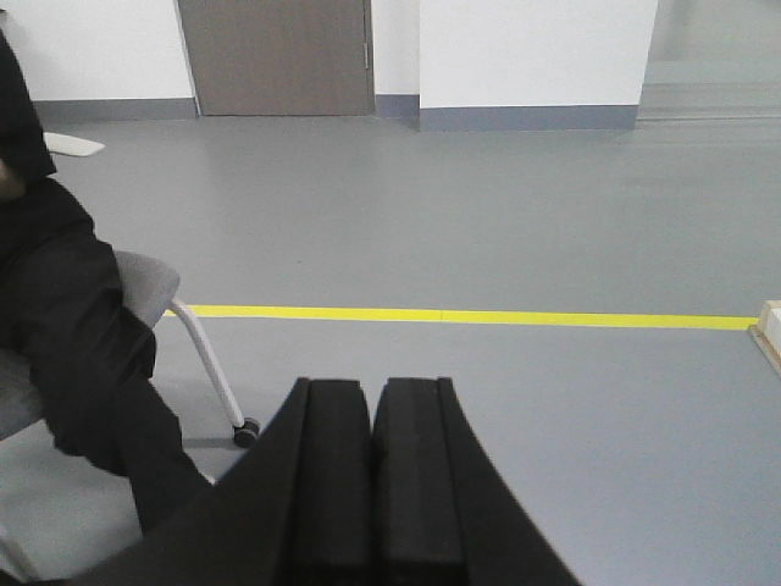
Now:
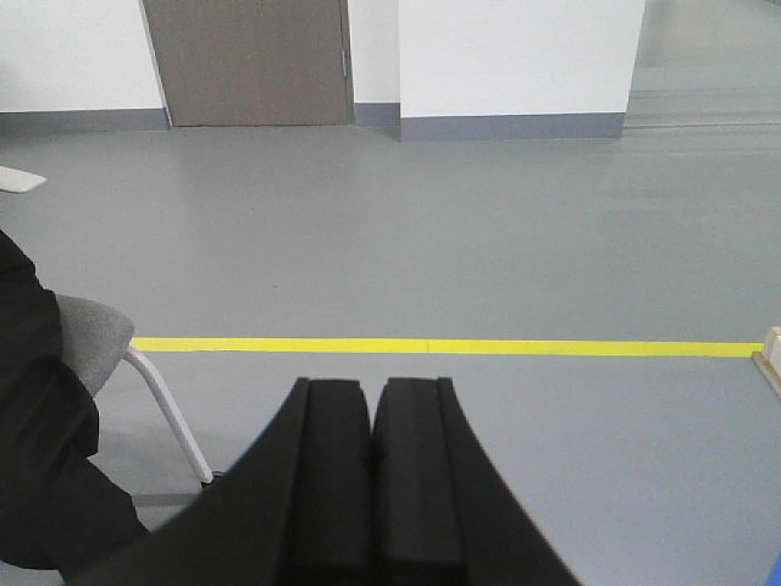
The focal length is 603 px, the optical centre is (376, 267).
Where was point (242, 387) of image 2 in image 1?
[269, 348]
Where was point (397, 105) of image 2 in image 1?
[416, 97]
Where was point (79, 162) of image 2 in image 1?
[115, 148]
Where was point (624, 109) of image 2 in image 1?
[637, 101]
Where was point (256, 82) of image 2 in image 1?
[282, 74]
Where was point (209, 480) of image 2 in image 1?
[240, 425]
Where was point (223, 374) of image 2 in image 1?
[252, 337]
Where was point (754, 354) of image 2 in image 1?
[750, 327]
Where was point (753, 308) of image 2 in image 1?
[752, 286]
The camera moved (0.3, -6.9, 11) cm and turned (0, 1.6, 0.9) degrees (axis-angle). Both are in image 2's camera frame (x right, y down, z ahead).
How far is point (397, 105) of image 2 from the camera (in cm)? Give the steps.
In image 1: (416, 97)
Lens distortion: small
Without the rotation = (416, 97) rotated by (0, -1.6, -0.9) degrees = (396, 97)
Shift in y = 97 − 105 = -8 px, too small to triangulate
Estimated depth ≈ 285.6 cm
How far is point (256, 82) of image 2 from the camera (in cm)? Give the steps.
In image 1: (282, 74)
Lens distortion: small
Without the rotation = (282, 74) rotated by (0, -1.6, -0.9) degrees = (262, 75)
Shift in y = 75 − 82 = -7 px, too small to triangulate
Estimated depth ≈ 285.6 cm
